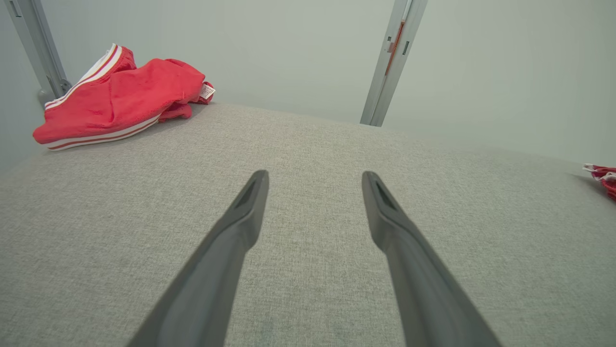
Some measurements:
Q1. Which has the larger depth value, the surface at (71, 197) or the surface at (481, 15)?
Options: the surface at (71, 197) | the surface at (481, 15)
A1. the surface at (481, 15)

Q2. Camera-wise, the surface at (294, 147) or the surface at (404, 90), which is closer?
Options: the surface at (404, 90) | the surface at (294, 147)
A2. the surface at (294, 147)

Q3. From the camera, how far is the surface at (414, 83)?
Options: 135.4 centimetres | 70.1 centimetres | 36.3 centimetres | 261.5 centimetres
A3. 70.1 centimetres

